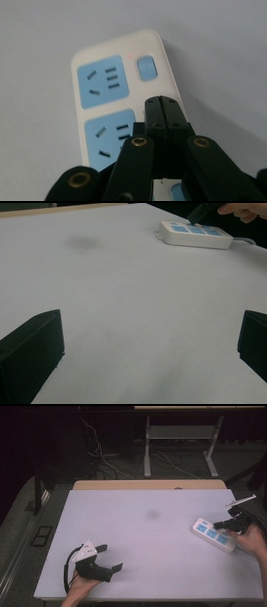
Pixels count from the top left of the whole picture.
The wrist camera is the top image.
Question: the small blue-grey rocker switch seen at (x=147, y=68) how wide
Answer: 0.011 meters

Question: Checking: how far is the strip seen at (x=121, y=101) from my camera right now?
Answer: 0.123 meters

